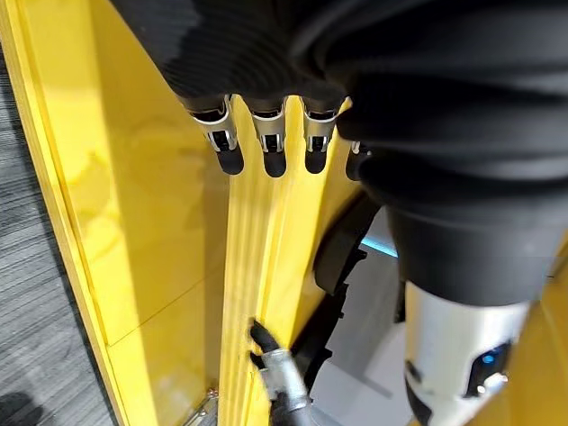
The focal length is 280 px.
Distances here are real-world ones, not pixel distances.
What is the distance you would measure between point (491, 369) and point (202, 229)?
0.658 metres

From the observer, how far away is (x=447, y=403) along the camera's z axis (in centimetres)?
7.7

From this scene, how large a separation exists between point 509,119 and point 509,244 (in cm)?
2.3

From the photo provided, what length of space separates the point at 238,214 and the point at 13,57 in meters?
0.324

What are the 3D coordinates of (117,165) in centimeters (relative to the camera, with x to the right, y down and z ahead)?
(-25.6, -7.3, 44.6)

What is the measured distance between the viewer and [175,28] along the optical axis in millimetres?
68

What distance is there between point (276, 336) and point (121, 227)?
33.4 cm

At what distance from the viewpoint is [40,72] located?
0.332 m

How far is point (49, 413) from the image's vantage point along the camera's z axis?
0.657m

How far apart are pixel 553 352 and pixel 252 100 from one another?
52.3 cm

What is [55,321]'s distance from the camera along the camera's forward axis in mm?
616

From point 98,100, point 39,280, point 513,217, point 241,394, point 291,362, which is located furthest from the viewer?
point 39,280

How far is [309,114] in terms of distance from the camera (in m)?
0.137

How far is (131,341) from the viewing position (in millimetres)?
593

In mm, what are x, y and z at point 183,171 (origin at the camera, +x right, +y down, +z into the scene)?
(-199, -81, 569)

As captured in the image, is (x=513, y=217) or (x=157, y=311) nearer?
(x=513, y=217)

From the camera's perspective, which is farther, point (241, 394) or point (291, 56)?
point (241, 394)

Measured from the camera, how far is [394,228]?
0.222 feet

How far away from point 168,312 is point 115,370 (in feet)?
0.484

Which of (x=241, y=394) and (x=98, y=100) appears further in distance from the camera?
(x=98, y=100)

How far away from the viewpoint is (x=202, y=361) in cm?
90.3

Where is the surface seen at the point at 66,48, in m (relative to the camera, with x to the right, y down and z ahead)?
(-0.255, -0.192, 0.345)

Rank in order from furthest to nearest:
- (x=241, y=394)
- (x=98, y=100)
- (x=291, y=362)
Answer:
(x=98, y=100)
(x=241, y=394)
(x=291, y=362)
